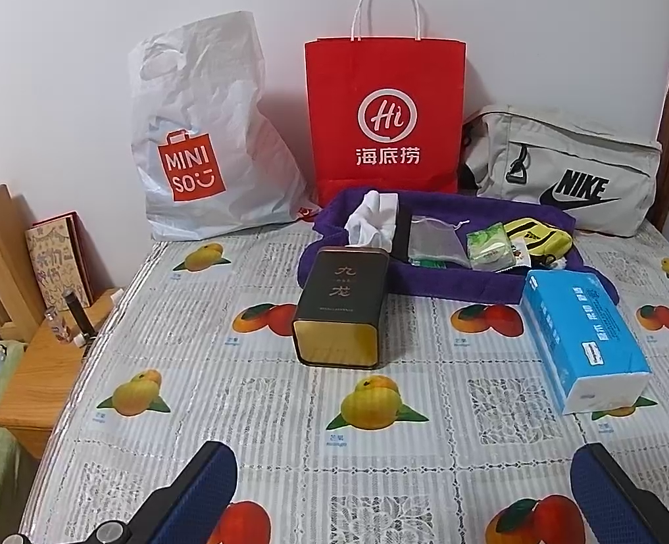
Checking the purple towel located at 464,284 against the red paper bag located at 387,116, the one with less depth is the purple towel.
The camera sees the green packet located at 490,248 at a depth of 48 centimetres.
Of the dark tin located at 341,307 and the white Miniso bag located at 200,136, the more distant from the viewpoint is the white Miniso bag.
With the blue tissue pack located at 581,337 set to zero depth, the grey Nike bag located at 568,173 sits at 23 centimetres.
Along the camera's viewing axis, the yellow pouch located at 542,239 is 49 centimetres out.
